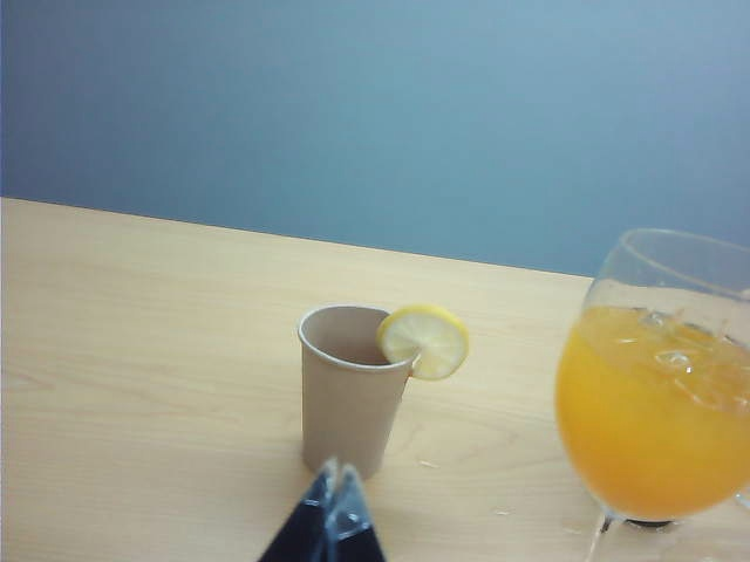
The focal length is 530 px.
[request] How far should the jaws open to grab the lemon slice in centimetres?
[reply] The span of the lemon slice from edge to edge is 3.5 centimeters.
[request] Need the lemon slice's length. Use centimetres.
[reply] Measured end to end, the lemon slice is approximately 5.3 centimeters.
[request] If you stretched a string from the lemon slice at (424, 340) straight to the goblet at (656, 399), how long would it be in centimetres?
[reply] Between the lemon slice and the goblet, the distance is 15.4 centimeters.
